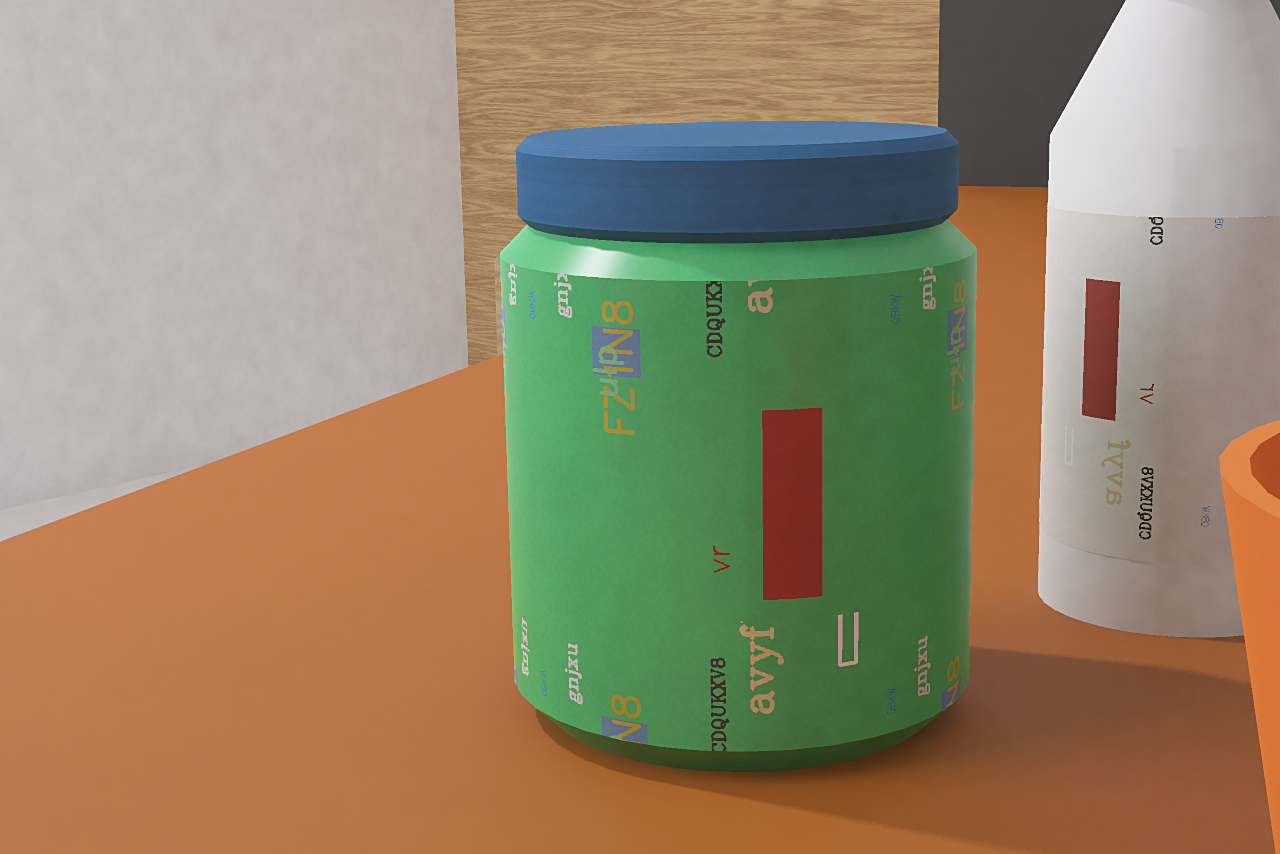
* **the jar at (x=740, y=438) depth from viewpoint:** 0.292 metres
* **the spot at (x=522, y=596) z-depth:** 0.324 metres
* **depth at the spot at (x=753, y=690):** 0.300 metres
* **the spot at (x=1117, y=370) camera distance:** 0.367 metres
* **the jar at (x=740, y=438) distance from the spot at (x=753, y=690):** 0.041 metres
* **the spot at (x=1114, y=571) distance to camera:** 0.376 metres
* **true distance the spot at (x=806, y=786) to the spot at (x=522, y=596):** 0.059 metres
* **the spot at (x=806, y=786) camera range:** 0.304 metres
